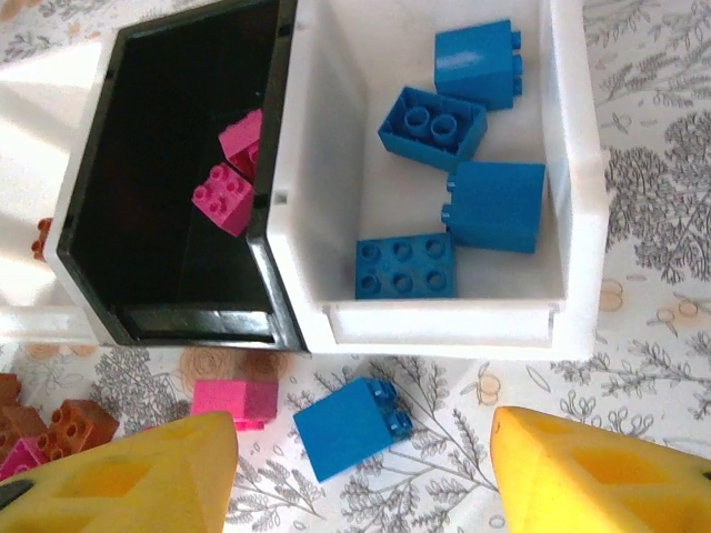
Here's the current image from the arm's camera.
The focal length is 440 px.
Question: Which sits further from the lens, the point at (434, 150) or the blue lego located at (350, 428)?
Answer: The point at (434, 150) is more distant.

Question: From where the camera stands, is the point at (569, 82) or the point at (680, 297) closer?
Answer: The point at (569, 82) is closer to the camera.

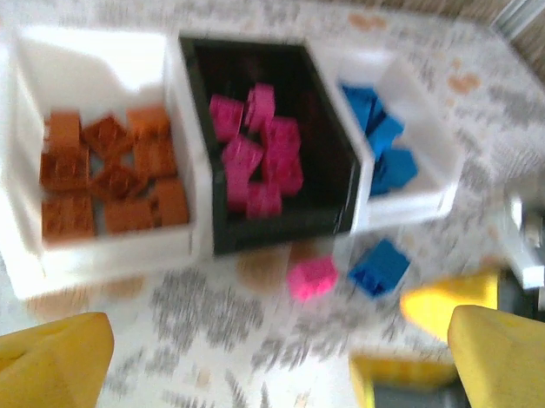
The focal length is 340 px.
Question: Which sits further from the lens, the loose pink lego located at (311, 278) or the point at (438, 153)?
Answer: The point at (438, 153) is more distant.

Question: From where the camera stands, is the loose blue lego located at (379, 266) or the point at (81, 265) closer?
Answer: The point at (81, 265) is closer to the camera.

